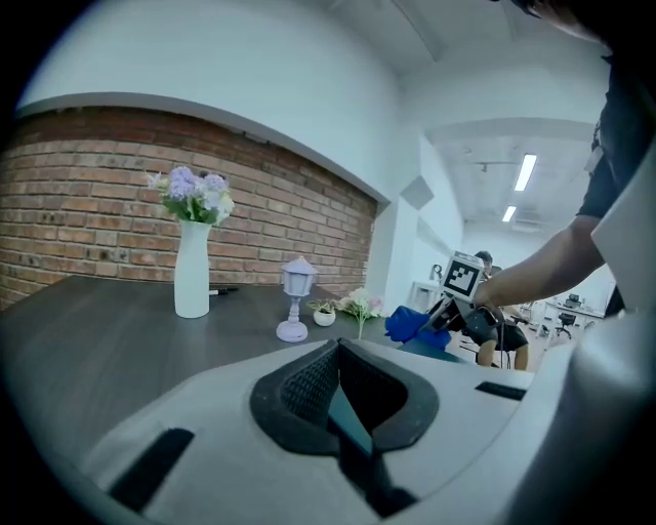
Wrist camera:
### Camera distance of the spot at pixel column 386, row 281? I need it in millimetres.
Around 1093 millimetres.

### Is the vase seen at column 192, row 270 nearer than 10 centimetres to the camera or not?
No.

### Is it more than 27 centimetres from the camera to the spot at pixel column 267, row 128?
Yes.

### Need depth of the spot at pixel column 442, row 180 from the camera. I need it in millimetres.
2054 millimetres, roughly.

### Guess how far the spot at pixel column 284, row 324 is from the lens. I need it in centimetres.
About 34.5 centimetres from the camera.

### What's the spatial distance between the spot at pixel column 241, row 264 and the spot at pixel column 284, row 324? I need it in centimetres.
My estimate is 43.4 centimetres.

